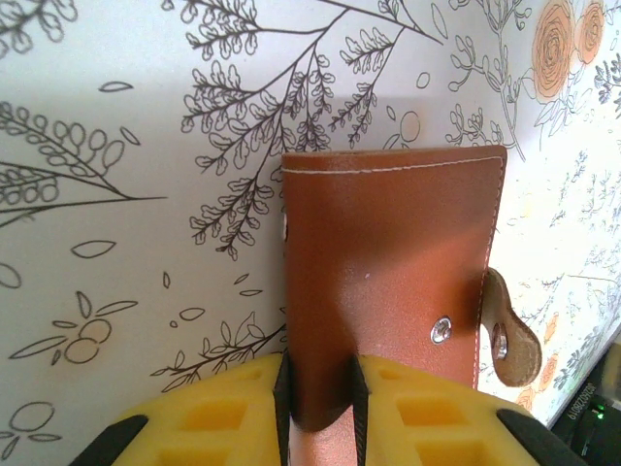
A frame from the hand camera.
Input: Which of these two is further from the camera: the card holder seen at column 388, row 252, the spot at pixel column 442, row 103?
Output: The spot at pixel column 442, row 103
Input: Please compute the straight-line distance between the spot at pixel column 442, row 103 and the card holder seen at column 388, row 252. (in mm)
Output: 59 millimetres
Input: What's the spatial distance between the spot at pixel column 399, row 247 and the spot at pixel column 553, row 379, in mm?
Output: 247 millimetres
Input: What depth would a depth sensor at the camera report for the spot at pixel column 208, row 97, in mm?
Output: 72 millimetres
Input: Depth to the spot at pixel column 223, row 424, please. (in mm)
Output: 71 millimetres
